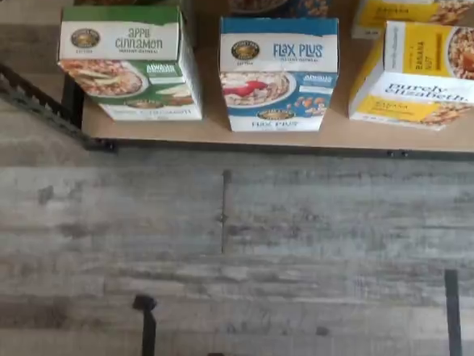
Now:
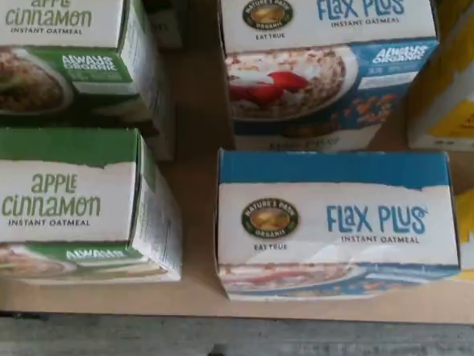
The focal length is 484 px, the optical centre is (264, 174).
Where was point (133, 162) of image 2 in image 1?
[177, 23]
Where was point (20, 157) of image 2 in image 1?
[122, 20]
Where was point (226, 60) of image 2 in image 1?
out of view
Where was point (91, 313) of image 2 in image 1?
[148, 140]
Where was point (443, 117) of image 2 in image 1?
[362, 11]
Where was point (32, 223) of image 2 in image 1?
[130, 51]
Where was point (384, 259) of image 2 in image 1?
[299, 69]
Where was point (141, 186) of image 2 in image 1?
[181, 35]
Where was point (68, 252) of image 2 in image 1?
[147, 66]
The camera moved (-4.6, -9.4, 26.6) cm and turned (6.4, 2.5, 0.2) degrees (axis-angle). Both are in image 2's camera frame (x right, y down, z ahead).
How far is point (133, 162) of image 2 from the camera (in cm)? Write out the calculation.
Same point in image 1: (177, 23)
Lens distortion: small
With the camera's turn undone = (177, 23) rotated by (-6.4, -2.5, -0.2) degrees = (157, 80)
Disparity in y = 80 − 162 = -82 px
Pixels from centre = 80 − 174 = -94 px
Depth = (focal length × move down − pixels from centre × move ahead) ÷ disparity = (484 × (-9.4) − (-94) × 26.6) ÷ (-82) = (-4549.6 − (-2500.4)) ÷ (-82) = -2049.2 ÷ (-82) = 25.0 cm
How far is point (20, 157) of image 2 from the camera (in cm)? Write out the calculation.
Same point in image 1: (122, 20)
Lens distortion: small
With the camera's turn undone = (122, 20) rotated by (-6.4, -2.5, -0.2) degrees = (103, 77)
Disparity in x = 103 − 20 = 83 px
Pixels from centre = 103 − 264 = -161 px
Depth = (focal length × move right − pixels from centre × move ahead) ÷ disparity = (484 × (-4.6) − (-161) × 26.6) ÷ 83 = (-2226.4 − (-4282.6)) ÷ 83 = 2056.2 ÷ 83 = 24.8 cm
